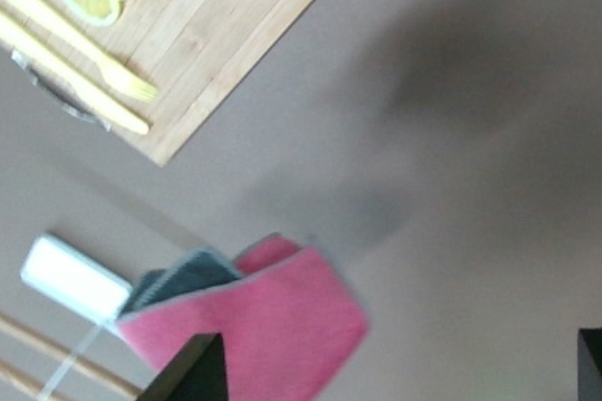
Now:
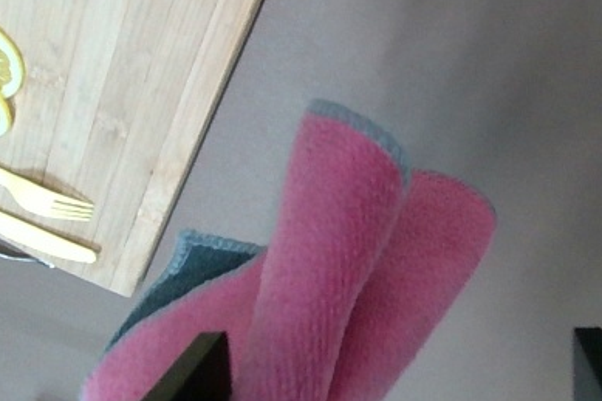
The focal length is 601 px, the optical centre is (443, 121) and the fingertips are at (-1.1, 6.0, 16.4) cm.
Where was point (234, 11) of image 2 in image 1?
out of view
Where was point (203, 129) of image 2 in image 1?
[259, 59]
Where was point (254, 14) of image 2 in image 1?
out of view
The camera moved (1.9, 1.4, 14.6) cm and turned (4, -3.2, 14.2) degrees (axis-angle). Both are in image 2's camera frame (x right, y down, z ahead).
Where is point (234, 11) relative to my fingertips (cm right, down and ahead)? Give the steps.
Same point in image 1: out of view, so can't triangulate
Depth ≈ 33.3 cm
Right of the camera = (x − centre x) × depth / focal length = (234 − 443) × 33.3 / 601 = -11.6 cm
Down from the camera = (y − centre y) × depth / focal length = (11 − 121) × 33.3 / 601 = -6.1 cm
From the fingertips = (right, down, depth) − fingertips = (-11.6, -6.1, 33.3) − (-1.1, 6.0, 16.4) = (-10.5, -12.1, 16.9) cm
Between the fingers? no
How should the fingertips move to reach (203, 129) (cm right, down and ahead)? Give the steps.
Same point in image 1: (259, 59)
Lens distortion: small
Corrected for the turn = (259, 59) rotated by (-4, 3.2, -14.2) degrees = (291, 143)
Parallax in x = 291 − 203 = 88 px
Pixels from centre = 291 − 443 = -152 px
Depth = (focal length × move right − pixels from centre × move ahead) / parallax = (601 × 1.9 − (-152) × 14.6) / 88 = (1141.9 − (-2219.2)) / 88 = 3361.1 / 88 = 38.2 cm
Right of the camera = (x − centre x) × depth / focal length = (203 − 443) × 38.2 / 601 = -15.3 cm
Down from the camera = (y − centre y) × depth / focal length = (129 − 121) × 38.2 / 601 = 0.5 cm
From the fingertips = (right, down, depth) − fingertips = (-15.3, 0.5, 38.2) − (-1.1, 6.0, 16.4) = (-14.2, -5.5, 21.8) cm
Between the fingers? no
